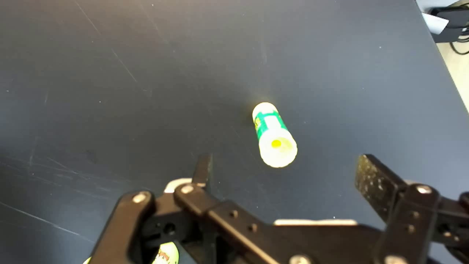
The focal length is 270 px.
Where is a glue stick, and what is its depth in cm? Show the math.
Pixel: (272, 122)
Edge pixels: (258, 143), (286, 126)
Size in the image = √((286 - 258)² + (143 - 126)²) = 33 px
Real size ≈ 3.0 cm
Distance from the camera = focal length · real size / size in the image = 270 · 3.0 / 33 = 24.5 cm
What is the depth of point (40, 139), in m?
0.34
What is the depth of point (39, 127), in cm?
34.0
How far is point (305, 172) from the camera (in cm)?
35.9
